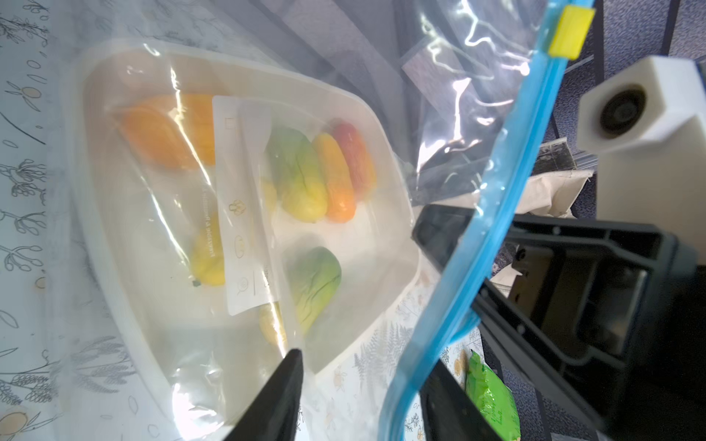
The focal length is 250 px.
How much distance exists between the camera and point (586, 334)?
89 millimetres

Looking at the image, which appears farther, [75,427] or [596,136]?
[75,427]

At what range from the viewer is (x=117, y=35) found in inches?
9.12

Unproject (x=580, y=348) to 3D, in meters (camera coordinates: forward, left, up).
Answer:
(0.086, -0.078, -0.042)

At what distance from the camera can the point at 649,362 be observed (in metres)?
0.078

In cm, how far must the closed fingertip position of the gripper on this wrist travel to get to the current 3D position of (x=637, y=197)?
13.9

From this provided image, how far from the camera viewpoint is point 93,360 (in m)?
0.174

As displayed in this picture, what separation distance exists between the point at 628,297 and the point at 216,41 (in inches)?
16.43

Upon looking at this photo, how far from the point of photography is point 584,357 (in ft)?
0.275

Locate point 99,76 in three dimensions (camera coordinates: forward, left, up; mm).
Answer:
(156, 162, 84)

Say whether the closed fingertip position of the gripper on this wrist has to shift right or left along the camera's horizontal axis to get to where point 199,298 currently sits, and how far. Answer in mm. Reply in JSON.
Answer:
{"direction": "left", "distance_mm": 144}

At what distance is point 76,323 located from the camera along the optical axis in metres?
0.173

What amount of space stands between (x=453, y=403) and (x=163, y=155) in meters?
0.248

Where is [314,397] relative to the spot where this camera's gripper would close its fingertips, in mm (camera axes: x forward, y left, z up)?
(195, 49, -145)

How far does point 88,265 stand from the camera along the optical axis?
0.602 feet

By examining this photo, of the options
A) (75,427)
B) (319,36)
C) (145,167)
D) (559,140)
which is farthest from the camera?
(559,140)

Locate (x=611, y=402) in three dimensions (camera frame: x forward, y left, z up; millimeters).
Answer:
(77, -80, -54)

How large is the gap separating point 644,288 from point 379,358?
0.359 metres

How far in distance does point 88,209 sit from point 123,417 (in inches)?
5.82

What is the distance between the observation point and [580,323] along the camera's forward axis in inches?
3.59

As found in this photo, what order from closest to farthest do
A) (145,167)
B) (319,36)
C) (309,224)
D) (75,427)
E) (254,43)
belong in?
(75,427) < (145,167) < (309,224) < (254,43) < (319,36)

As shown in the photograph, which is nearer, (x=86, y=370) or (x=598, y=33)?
(x=86, y=370)

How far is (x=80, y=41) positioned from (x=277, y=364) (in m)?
0.323

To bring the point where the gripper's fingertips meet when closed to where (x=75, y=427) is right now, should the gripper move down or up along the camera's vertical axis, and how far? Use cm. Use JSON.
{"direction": "down", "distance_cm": 7.7}

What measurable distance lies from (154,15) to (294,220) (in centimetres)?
24.9

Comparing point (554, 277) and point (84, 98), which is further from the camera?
point (84, 98)

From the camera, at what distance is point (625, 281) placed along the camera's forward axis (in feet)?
0.271
